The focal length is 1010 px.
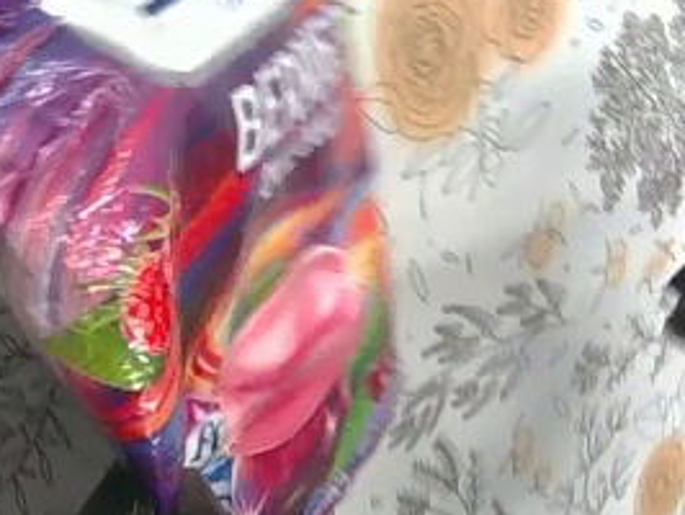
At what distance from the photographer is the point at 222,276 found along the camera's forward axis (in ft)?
0.449

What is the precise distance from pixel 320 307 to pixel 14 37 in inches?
2.62

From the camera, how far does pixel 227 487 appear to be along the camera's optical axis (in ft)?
0.470

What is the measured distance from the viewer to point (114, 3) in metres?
0.125

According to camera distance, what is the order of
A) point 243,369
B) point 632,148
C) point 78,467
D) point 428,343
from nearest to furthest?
1. point 243,369
2. point 78,467
3. point 428,343
4. point 632,148

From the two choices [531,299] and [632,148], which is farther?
[632,148]

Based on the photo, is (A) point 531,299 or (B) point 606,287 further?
(B) point 606,287

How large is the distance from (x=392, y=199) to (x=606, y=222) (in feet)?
0.348

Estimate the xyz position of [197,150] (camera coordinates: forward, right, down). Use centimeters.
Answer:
(13.1, -1.9, -1.4)

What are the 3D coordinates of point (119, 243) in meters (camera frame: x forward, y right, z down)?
(0.118, -0.026, -0.002)

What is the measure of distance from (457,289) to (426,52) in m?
0.064

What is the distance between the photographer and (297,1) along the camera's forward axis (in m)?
0.153

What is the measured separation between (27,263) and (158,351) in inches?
0.77

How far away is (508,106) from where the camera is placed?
28.5 centimetres

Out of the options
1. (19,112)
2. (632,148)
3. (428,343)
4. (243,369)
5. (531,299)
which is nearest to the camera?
(19,112)

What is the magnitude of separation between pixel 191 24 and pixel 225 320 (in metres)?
0.039

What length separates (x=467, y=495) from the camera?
0.299 m

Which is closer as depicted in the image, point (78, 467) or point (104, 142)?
point (104, 142)

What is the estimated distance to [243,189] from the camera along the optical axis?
14.0 cm

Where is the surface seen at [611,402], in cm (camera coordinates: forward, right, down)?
(35.7, 9.0, 5.0)

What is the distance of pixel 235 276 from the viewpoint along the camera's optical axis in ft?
0.458

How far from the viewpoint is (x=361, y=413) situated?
180 mm

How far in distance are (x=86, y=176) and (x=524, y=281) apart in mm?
205
